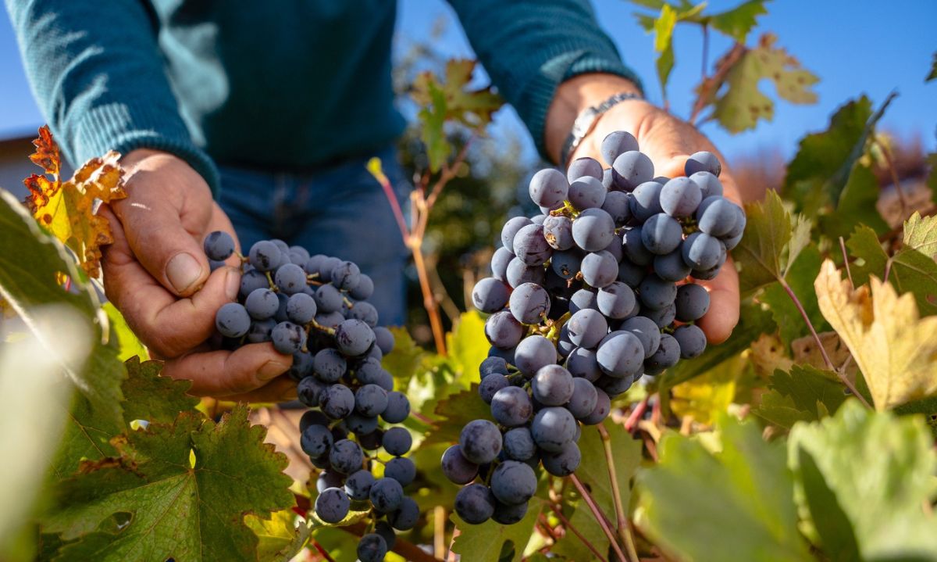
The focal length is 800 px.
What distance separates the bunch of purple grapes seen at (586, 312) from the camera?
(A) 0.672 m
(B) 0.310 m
B
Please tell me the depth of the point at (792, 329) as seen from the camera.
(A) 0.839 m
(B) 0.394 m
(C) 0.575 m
B
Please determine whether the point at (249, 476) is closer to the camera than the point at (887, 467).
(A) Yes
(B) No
B
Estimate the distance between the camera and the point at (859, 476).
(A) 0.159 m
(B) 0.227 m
B
